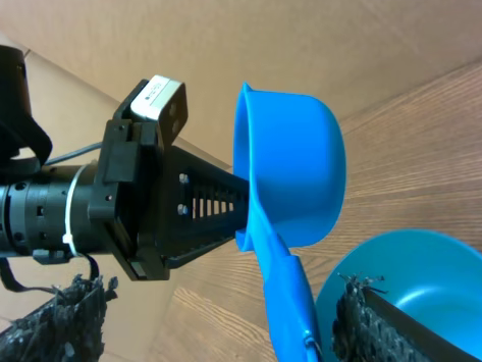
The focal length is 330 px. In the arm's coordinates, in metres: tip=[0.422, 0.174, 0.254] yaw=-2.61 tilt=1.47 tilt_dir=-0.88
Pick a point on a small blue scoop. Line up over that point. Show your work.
Small blue scoop: pixel (290, 153)
Spot straight below the gripper: right of the image
Error right in the image ≈ 0.022 m (measured parallel to the ground, though from here the point appears left of the landing spot)
Error up in the image ≈ 0.069 m
Image right, in the arm's axes = (cos(yaw), sin(yaw)) = (cos(-2.61), sin(-2.61)) = (-0.862, -0.507)
Image up, in the arm's axes = (-sin(yaw), cos(yaw)) = (0.507, -0.862)
Move = error right × image right + error up × image up = 0.022 × (-0.862, -0.507) + 0.069 × (0.507, -0.862) = (0.016, -0.071) m
Goal = tip + move = (0.422, 0.174) + (0.016, -0.071) = (0.438, 0.103) m
Length of the move = √(0.016² + (-0.071)²) = 0.073 m
Already lined up (within 0.02 m)? 0.073 ≥ 0.02, so no
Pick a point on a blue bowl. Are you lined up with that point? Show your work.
Blue bowl: pixel (444, 283)
Spot straight below the gripper: right of the image
Error right in the image ≈ -0.012 m
Error up in the image ≈ 0.101 m
Image right, in the arm's axes = (cos(yaw), sin(yaw)) = (cos(-2.61), sin(-2.61)) = (-0.862, -0.507)
Image up, in the arm's axes = (-sin(yaw), cos(yaw)) = (0.507, -0.862)
Move = error right × image right + error up × image up = -0.012 × (-0.862, -0.507) + 0.101 × (0.507, -0.862) = (0.062, -0.081) m
Goal = tip + move = (0.422, 0.174) + (0.062, -0.081) = (0.484, 0.093) m
Length of the move = √(0.062² + (-0.081)²) = 0.102 m
Lined up (within 0.02 m)? 0.102 ≥ 0.02, so no
